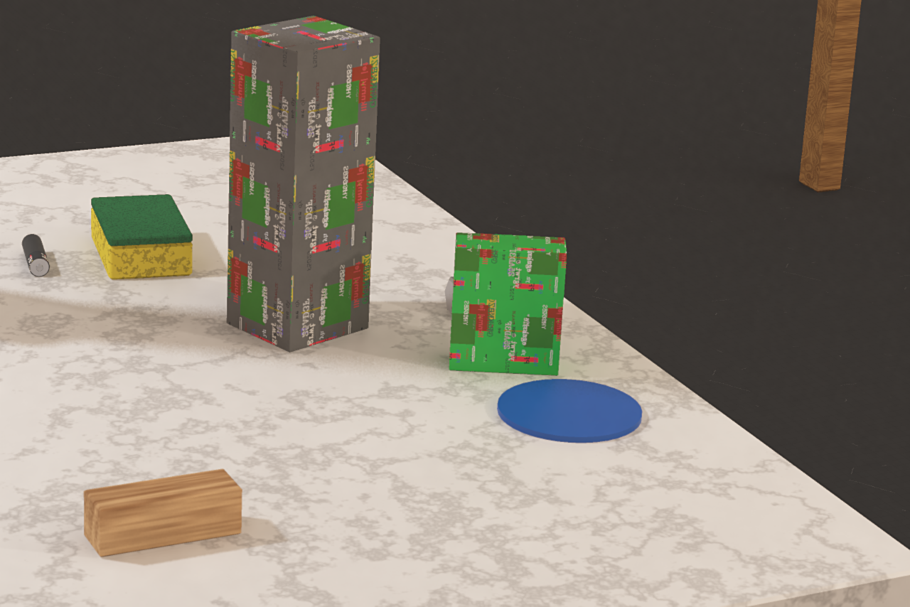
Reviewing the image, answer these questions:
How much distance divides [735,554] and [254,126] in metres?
0.43

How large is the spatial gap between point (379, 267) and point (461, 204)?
2169 mm

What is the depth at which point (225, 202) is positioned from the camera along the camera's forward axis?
6.122ft

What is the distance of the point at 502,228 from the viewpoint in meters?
3.81

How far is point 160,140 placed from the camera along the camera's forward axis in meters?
4.15

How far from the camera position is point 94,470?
141.2 centimetres

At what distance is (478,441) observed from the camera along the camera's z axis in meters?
1.48

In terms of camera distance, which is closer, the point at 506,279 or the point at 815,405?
the point at 506,279

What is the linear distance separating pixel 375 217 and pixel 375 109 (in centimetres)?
27.7

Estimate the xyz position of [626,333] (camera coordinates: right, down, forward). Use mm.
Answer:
(241, 42, 3424)

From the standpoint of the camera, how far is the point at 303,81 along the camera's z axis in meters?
1.53

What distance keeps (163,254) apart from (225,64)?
9.671 feet

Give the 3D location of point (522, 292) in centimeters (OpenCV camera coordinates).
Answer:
(4.3, -0.7, 155.7)

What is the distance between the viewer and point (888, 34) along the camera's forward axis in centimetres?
507.3

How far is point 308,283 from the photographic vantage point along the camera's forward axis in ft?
5.20

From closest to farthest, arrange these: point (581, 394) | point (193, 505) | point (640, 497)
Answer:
point (193, 505), point (640, 497), point (581, 394)

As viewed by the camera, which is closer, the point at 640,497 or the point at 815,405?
the point at 640,497

